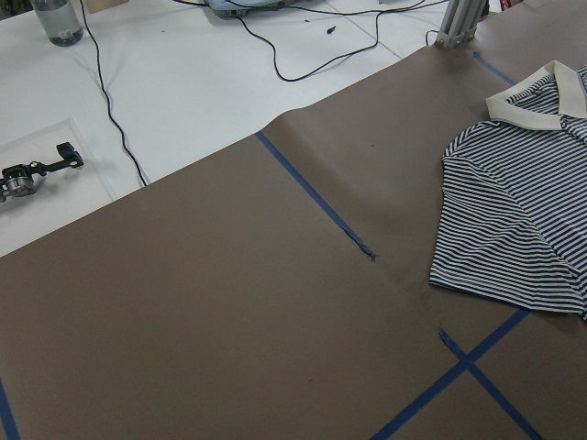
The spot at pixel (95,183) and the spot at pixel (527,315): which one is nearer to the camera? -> the spot at pixel (527,315)
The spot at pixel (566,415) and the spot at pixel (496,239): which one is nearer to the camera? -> the spot at pixel (566,415)
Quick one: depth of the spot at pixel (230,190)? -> 56.4 cm
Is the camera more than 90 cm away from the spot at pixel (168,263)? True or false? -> false
